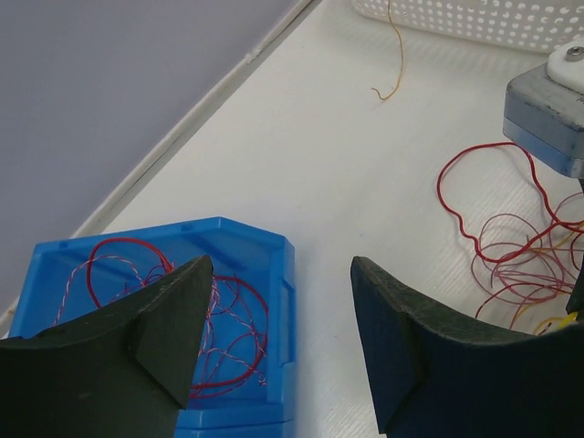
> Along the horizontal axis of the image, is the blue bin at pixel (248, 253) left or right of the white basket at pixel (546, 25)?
left
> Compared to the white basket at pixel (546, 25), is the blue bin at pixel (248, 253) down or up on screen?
down
